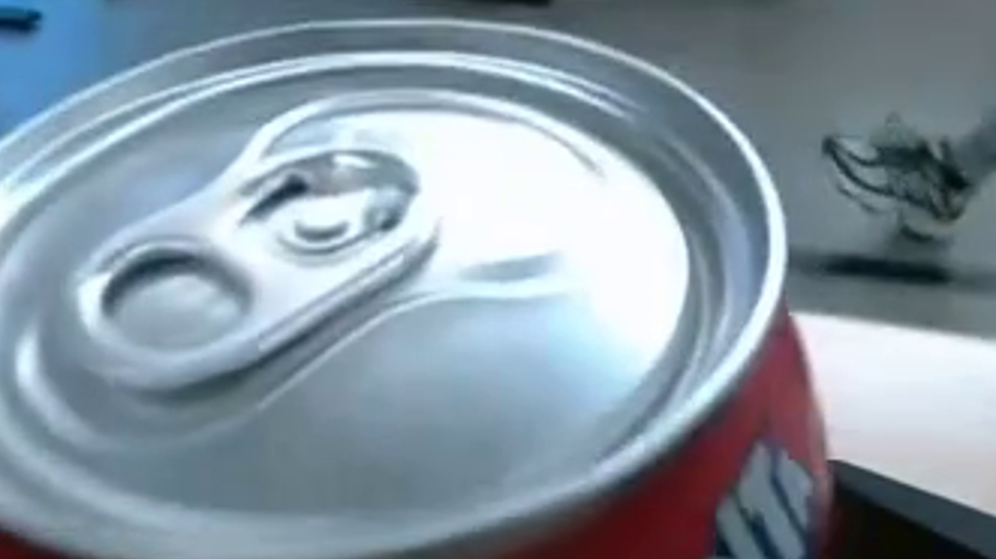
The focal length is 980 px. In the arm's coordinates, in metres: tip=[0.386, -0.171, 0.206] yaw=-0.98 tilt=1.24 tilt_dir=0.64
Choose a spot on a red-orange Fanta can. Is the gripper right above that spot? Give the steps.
Red-orange Fanta can: at (356, 479)
Where the gripper would land: (469, 493)
Error right in the picture ≈ -0.007 m
Error up in the picture ≈ -0.028 m
Picture right, in the arm's axes = (cos(yaw), sin(yaw)) = (cos(-0.98), sin(-0.98)) = (0.557, -0.830)
Picture up, in the arm's axes = (-sin(yaw), cos(yaw)) = (0.830, 0.557)
Move = error right × picture right + error up × picture up = -0.007 × (0.557, -0.830) + (-0.028) × (0.830, 0.557) = (-0.027, -0.010) m
Goal = tip + move = (0.386, -0.171) + (-0.027, -0.010) = (0.359, -0.181) m
Length of the move = √((-0.027)² + (-0.010)²) = 0.029 m
Lined up (within 0.02 m)? 0.029 ≥ 0.02, so no
